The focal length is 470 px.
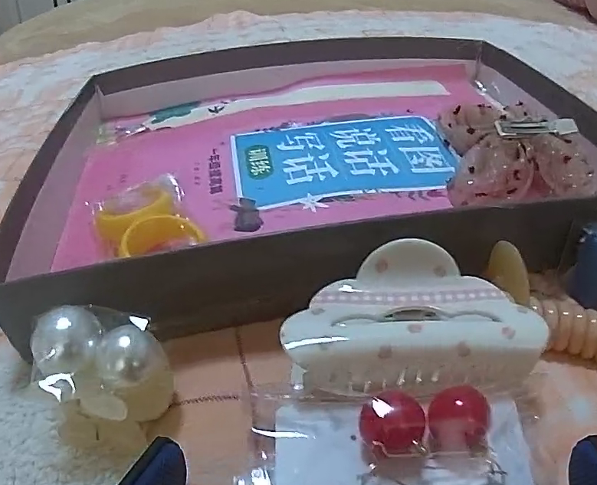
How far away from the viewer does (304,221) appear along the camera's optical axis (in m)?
0.210

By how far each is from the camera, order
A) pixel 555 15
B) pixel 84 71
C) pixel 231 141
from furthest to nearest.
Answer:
pixel 555 15 → pixel 84 71 → pixel 231 141

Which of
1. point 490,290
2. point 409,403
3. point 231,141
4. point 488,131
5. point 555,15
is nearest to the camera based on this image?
point 409,403

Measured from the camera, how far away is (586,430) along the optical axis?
0.381ft

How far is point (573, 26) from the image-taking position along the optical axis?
68.0 centimetres

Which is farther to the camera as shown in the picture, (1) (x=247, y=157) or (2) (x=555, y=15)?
(2) (x=555, y=15)

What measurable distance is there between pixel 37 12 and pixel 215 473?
11.567 feet

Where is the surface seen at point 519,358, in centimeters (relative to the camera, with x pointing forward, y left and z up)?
(11.7, -6.1, -3.1)

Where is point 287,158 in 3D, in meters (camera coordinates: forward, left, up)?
(0.252, 0.007, 0.045)

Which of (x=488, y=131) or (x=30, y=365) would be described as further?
(x=488, y=131)

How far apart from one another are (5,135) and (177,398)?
0.329 meters

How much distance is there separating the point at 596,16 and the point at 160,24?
2.745 feet

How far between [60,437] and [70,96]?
35.8 centimetres

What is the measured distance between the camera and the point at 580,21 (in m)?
0.750

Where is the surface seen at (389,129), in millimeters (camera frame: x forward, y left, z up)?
(277, -53, 69)

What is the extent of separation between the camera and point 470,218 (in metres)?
0.155

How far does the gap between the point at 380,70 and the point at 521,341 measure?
0.279 meters

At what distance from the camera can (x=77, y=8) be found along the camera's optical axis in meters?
1.135

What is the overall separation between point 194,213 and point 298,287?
85 millimetres

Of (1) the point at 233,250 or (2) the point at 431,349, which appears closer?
(2) the point at 431,349

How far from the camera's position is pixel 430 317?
0.127 metres

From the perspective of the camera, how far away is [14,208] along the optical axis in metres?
0.179

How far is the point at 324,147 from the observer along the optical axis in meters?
0.257
